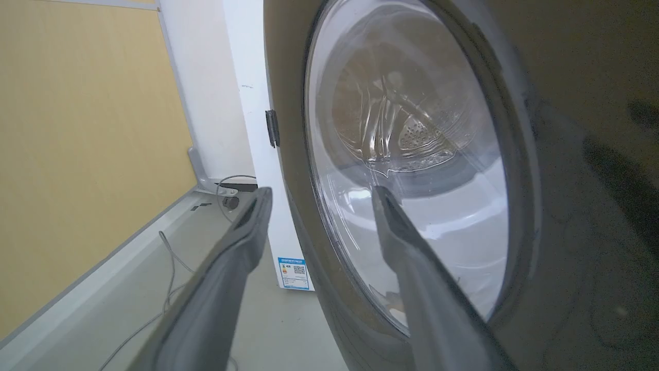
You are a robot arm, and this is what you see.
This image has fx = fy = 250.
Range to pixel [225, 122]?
Its depth is about 1.045m.

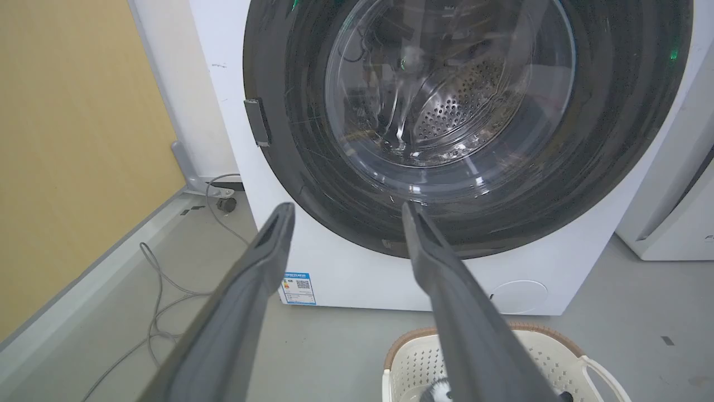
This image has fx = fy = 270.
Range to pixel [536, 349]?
Its depth is about 0.422m.

